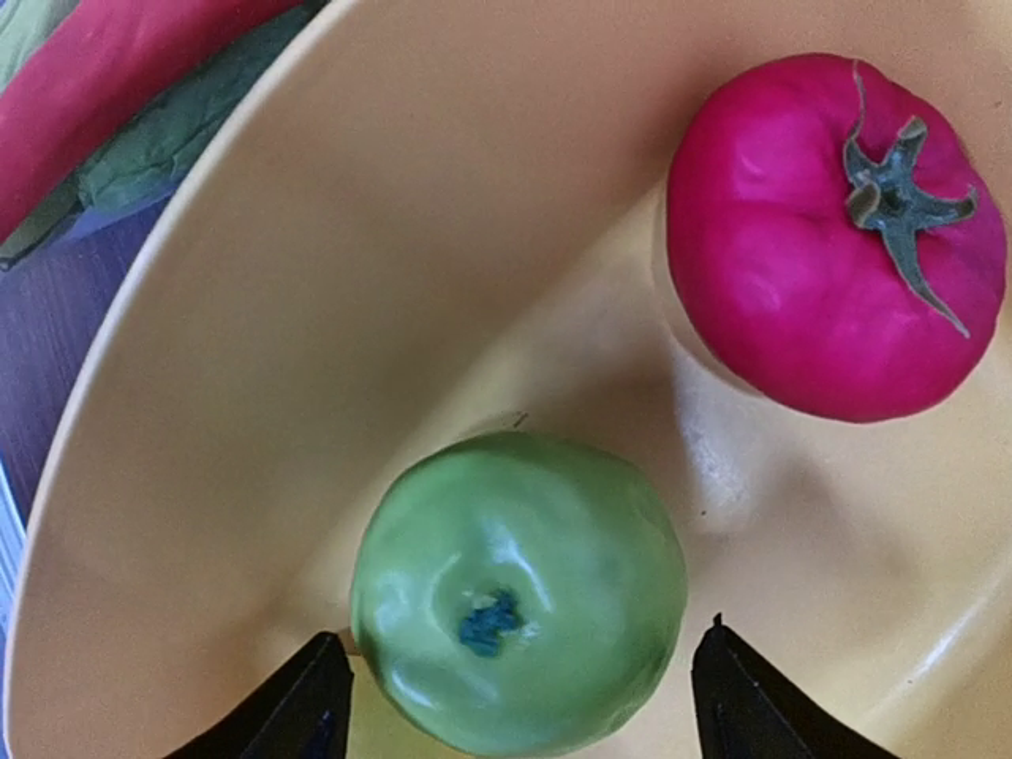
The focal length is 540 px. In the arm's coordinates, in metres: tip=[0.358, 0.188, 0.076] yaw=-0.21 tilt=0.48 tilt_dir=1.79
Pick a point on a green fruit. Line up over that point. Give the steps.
Green fruit: pixel (517, 589)
Spot straight below the gripper: (522, 663)
Gap right in the picture ~ 0.001 m
Gap up in the picture ~ 0.019 m
Picture right, in the arm's axes = (cos(yaw), sin(yaw)) = (cos(-0.21), sin(-0.21)) = (0.978, -0.208)
Picture up, in the arm's axes = (-sin(yaw), cos(yaw)) = (0.208, 0.978)
Move = gap right * picture right + gap up * picture up = 0.001 * (0.978, -0.208) + 0.019 * (0.208, 0.978) = (0.005, 0.018) m
New position = tip + move = (0.358, 0.188) + (0.005, 0.018) = (0.363, 0.206) m
Length of the move = sqrt(0.005**2 + 0.018**2) = 0.019 m
Already lined up (within 0.02 m)? 0.019 < 0.02, so yes
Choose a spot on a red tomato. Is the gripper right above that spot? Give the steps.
Red tomato: pixel (838, 230)
Spot straight below the gripper: (522, 663)
Gap right in the picture ~ 0.058 m
Gap up in the picture ~ 0.079 m
Picture right, in the arm's axes = (cos(yaw), sin(yaw)) = (cos(-0.21), sin(-0.21)) = (0.978, -0.208)
Picture up, in the arm's axes = (-sin(yaw), cos(yaw)) = (0.208, 0.978)
Move = gap right * picture right + gap up * picture up = 0.058 * (0.978, -0.208) + 0.079 * (0.208, 0.978) = (0.073, 0.065) m
New position = tip + move = (0.358, 0.188) + (0.073, 0.065) = (0.431, 0.253) m
Length of the move = sqrt(0.073**2 + 0.065**2) = 0.098 m
Lined up (within 0.02 m)? 0.098 >= 0.02, so no
